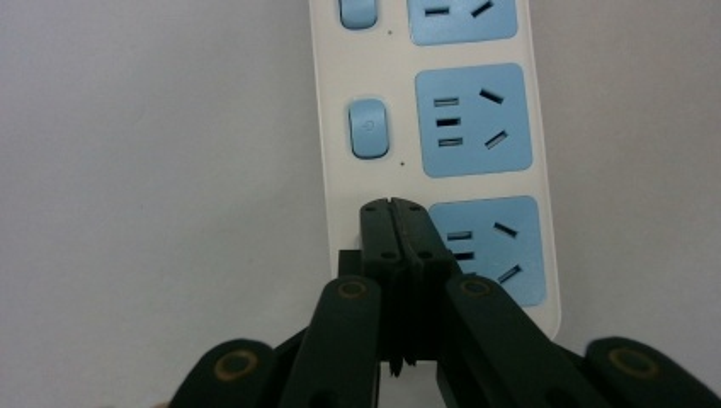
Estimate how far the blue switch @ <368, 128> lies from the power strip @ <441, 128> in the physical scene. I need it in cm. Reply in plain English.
The power strip @ <441, 128> and the blue switch @ <368, 128> sit about 2.3cm from each other.

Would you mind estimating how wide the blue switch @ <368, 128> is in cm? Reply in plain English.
The estimated width of the blue switch @ <368, 128> is 1.1cm.

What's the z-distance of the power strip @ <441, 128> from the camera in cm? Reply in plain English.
In this image, the depth of the power strip @ <441, 128> is roughly 11.7cm.

